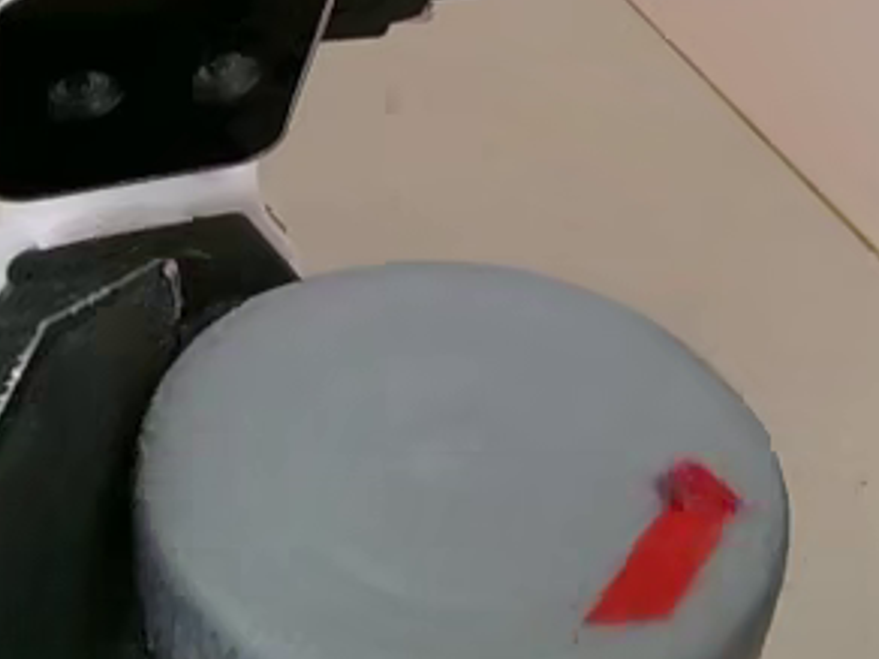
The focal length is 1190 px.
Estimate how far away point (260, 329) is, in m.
0.094
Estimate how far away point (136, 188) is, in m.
0.159
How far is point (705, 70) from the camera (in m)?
0.592
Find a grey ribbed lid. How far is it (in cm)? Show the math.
Location: (404, 464)
Edge pixels: (141, 480), (778, 591)
Size in the image = √((778 - 141)² + (591 - 480)²) = 647 px
Real size ≈ 4.5 cm
Depth = focal length × real size / size in the image = 1190 × 4.5 / 647 = 8.3 cm
